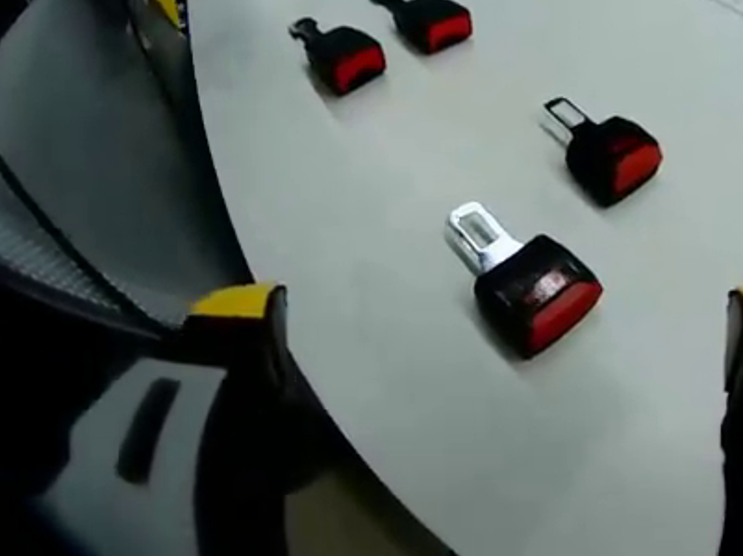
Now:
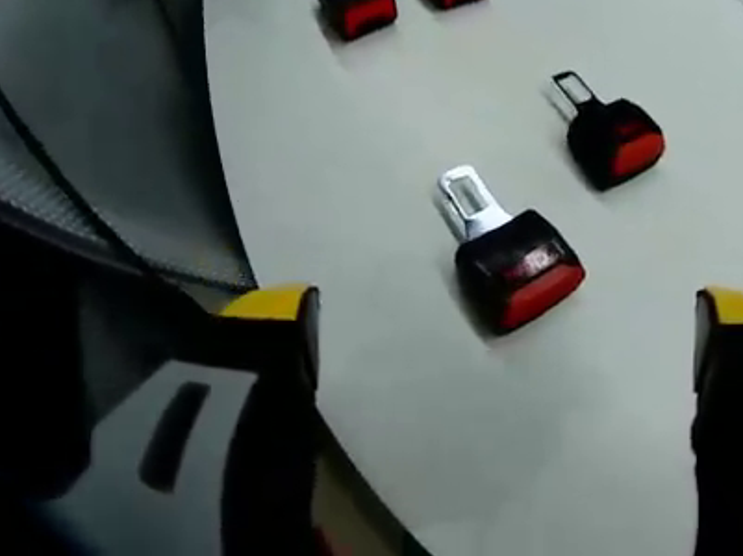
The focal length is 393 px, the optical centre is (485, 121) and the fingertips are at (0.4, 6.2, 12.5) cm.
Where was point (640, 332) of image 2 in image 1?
[664, 339]
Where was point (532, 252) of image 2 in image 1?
[547, 275]
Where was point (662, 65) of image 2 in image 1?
[647, 78]
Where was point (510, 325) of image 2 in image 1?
[536, 347]
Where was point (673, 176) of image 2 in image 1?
[673, 185]
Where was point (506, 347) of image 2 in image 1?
[534, 369]
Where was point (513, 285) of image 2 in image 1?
[533, 308]
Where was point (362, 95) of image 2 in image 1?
[361, 147]
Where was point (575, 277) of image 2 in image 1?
[593, 293]
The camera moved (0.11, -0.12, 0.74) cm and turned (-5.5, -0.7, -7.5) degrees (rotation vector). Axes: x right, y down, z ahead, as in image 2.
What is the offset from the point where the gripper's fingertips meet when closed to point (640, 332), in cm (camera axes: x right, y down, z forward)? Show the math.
Same point in image 1: (664, 339)
Lens distortion: too large to triangulate
Depth ≈ 17.6 cm
Right of the camera ≈ 8.2 cm
Down from the camera ≈ 11.3 cm
Offset = (right, down, depth) − fingertips = (8.2, 11.3, 17.6) − (0.4, 6.2, 12.5) = (7.8, 5.1, 5.1) cm
Between the fingers? no
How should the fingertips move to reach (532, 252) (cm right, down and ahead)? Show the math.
Same point in image 1: (547, 275)
Lens distortion: too large to triangulate
Depth ≈ 17.2 cm
Right of the camera ≈ 2.1 cm
Down from the camera ≈ 6.0 cm
Offset = (right, down, depth) − fingertips = (2.1, 6.0, 17.2) − (0.4, 6.2, 12.5) = (1.7, -0.2, 4.7) cm
Between the fingers? no
